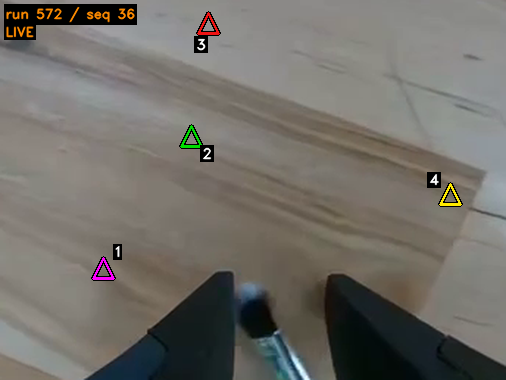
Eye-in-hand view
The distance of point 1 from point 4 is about 8.6 centimetres.
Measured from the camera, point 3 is 10.5 centimetres away.
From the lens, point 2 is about 11.1 centimetres away.
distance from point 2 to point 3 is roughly 2.5 centimetres
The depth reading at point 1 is 12.1 centimetres.
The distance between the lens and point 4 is 10.6 centimetres.
